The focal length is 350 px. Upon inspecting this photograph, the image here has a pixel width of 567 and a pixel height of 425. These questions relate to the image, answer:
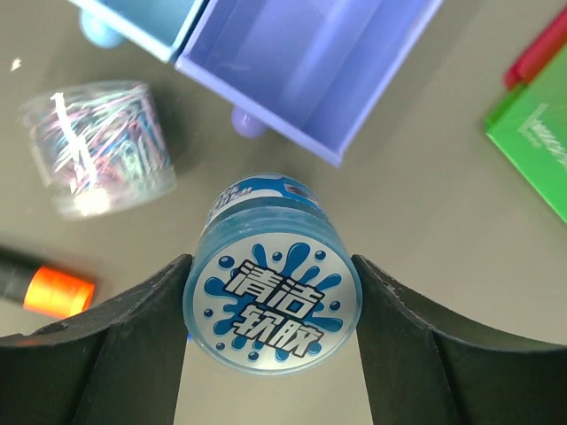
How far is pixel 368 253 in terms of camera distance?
247 mm

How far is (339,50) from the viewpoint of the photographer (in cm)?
20.0

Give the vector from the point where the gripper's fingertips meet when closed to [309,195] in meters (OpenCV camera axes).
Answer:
(0.015, -0.029, 0.007)

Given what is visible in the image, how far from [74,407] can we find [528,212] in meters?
0.295

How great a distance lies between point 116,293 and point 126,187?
0.332ft

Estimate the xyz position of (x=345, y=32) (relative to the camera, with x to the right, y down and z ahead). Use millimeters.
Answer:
(36, -105, 197)

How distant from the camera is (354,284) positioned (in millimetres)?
117

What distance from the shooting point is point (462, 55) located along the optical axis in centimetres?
21.3

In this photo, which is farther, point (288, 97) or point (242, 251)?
point (288, 97)

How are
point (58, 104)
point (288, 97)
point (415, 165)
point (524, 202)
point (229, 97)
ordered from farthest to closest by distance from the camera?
point (524, 202) → point (415, 165) → point (288, 97) → point (58, 104) → point (229, 97)

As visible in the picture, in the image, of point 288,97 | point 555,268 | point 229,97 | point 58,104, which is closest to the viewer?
point 229,97

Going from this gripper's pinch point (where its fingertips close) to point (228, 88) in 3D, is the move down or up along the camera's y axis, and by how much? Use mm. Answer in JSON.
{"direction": "up", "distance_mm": 67}

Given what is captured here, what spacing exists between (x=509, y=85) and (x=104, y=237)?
27.8 centimetres

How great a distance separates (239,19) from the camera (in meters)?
0.189

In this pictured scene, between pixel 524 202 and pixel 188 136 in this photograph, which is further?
pixel 524 202

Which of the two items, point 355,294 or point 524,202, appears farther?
point 524,202

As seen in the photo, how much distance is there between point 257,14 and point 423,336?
0.184 m

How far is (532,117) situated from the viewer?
0.218 m

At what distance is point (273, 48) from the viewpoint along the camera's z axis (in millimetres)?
195

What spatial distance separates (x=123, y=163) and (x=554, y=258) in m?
0.316

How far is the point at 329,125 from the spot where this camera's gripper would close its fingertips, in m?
0.074

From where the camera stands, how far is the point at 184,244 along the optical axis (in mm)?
226

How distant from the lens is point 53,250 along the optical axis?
21.6 centimetres

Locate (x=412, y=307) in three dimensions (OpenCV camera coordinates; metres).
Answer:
(0.034, 0.024, 0.090)

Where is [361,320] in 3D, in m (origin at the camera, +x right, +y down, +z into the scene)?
(0.029, 0.039, 0.128)

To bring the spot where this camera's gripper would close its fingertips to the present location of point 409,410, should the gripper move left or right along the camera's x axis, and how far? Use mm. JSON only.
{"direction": "right", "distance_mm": 34}

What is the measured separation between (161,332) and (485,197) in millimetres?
236
